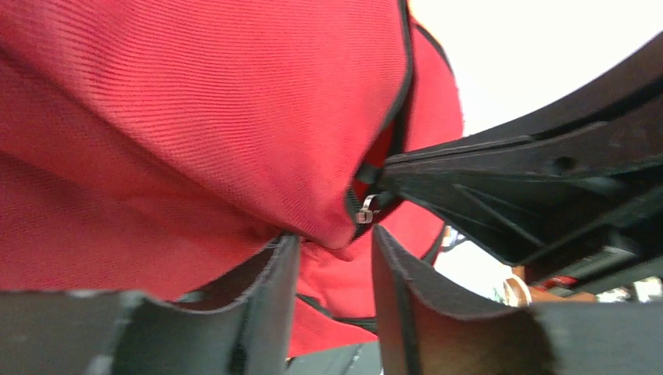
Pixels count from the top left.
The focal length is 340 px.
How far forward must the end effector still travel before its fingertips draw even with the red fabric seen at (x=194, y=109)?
About 1.2 centimetres.
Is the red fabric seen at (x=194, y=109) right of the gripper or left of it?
Left.
